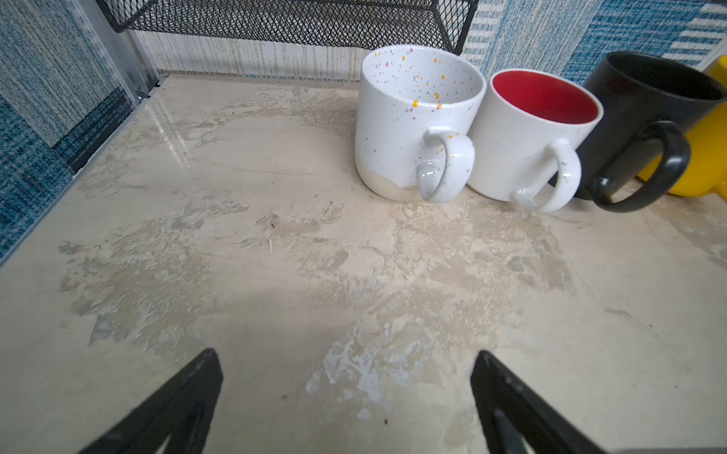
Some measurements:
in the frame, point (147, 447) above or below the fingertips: Below
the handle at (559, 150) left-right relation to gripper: Right
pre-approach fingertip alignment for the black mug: Right by 23 cm, then up by 7 cm
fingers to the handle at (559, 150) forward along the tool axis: 12 cm
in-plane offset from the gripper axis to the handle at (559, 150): Right by 15 cm, then up by 5 cm
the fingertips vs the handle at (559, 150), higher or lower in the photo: Lower
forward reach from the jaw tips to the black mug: 14 cm
